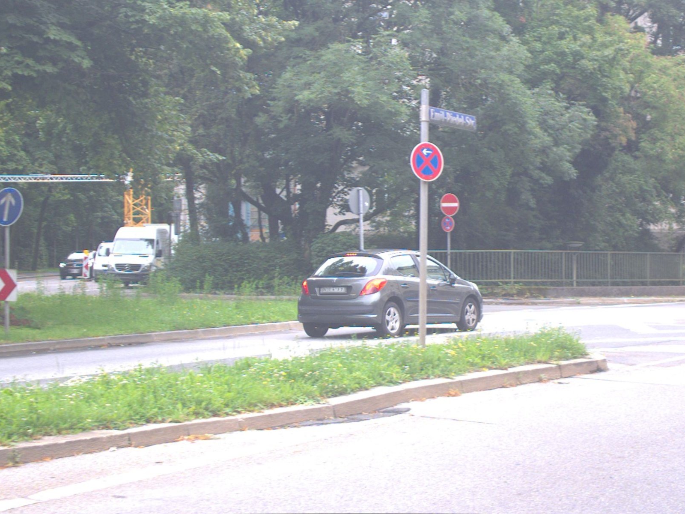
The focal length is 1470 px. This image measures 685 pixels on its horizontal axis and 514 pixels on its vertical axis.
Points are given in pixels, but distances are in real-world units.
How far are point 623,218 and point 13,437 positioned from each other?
45.3 m

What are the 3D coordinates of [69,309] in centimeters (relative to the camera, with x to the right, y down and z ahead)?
(-544, 103, 2935)

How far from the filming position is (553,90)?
43027 mm

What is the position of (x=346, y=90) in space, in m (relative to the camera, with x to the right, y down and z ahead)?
(0.11, -4.12, 36.57)

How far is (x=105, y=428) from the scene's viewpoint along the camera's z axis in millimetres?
10522

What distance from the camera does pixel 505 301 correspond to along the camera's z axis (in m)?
39.1

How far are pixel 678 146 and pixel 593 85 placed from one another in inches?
163

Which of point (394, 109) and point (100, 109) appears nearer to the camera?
point (100, 109)

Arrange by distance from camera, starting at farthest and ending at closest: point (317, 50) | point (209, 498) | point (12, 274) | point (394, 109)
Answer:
point (317, 50), point (394, 109), point (12, 274), point (209, 498)

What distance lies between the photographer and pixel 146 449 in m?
10.5

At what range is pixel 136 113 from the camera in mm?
26138

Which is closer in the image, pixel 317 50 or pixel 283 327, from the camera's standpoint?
pixel 283 327

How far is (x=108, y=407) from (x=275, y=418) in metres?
1.55

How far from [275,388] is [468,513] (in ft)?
13.9

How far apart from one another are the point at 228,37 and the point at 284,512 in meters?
15.9

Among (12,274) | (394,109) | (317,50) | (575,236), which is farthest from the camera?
(575,236)

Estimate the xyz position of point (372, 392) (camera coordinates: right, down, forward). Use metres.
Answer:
(0.28, 1.23, 13.35)

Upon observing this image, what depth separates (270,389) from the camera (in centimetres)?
1246

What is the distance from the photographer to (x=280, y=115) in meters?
42.9

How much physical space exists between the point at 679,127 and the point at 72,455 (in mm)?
38749

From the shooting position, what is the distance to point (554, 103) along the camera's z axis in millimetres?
39429

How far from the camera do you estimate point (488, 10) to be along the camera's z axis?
1521 inches

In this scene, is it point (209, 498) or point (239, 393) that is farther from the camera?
point (239, 393)
